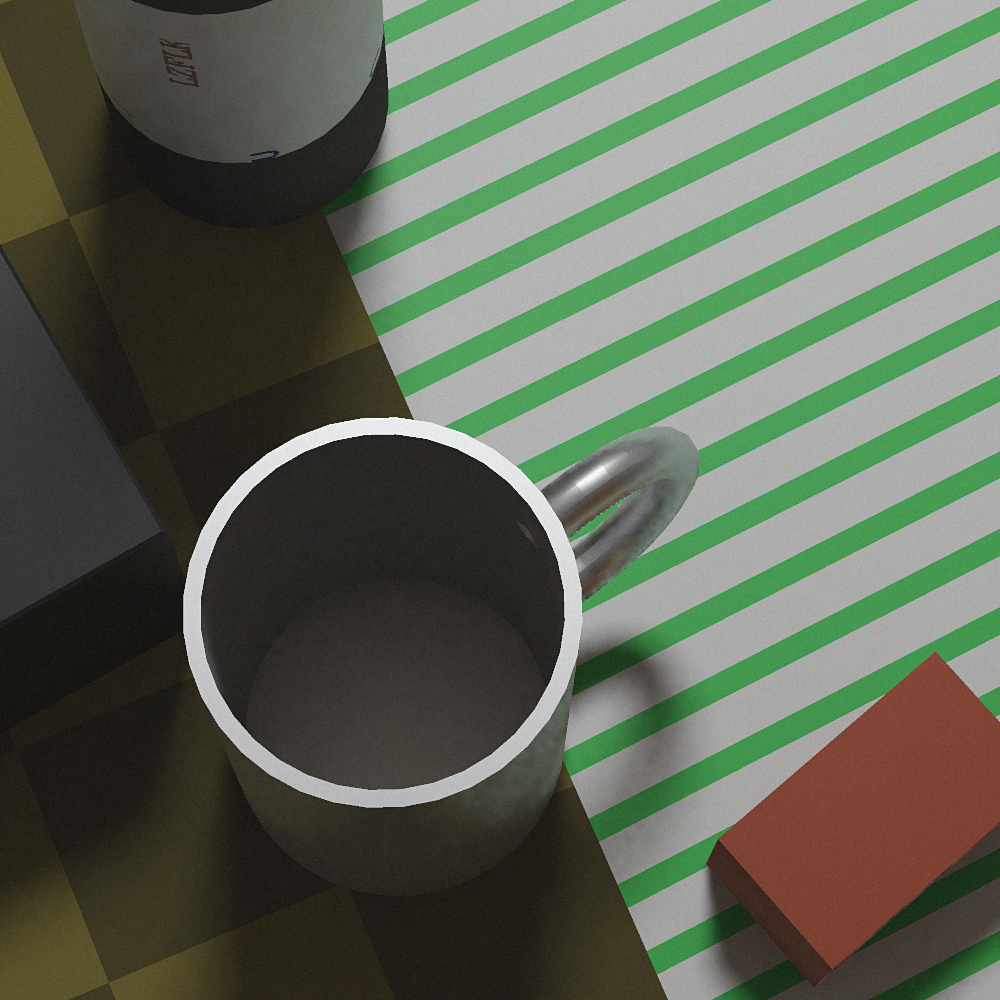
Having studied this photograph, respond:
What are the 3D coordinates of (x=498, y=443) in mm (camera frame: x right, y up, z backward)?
(0, 12, -672)

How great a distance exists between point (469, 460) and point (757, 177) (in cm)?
15.7

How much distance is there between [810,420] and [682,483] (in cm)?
8.3

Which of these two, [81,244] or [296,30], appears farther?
[81,244]

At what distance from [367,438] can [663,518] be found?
0.278 feet

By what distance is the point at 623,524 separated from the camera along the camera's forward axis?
0.626 m

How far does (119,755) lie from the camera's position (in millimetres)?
654

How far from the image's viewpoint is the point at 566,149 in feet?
2.259

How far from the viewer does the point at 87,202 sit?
68.4 centimetres

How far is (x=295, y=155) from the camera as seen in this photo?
0.648 meters

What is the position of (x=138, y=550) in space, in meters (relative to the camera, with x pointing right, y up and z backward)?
(-0.066, -0.009, -0.589)

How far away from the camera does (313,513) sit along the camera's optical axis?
0.594 metres

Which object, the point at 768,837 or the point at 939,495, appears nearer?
the point at 768,837

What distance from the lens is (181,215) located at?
684 mm

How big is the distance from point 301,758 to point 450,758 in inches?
1.19

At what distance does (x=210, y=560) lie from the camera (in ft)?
1.804

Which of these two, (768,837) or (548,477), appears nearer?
(768,837)
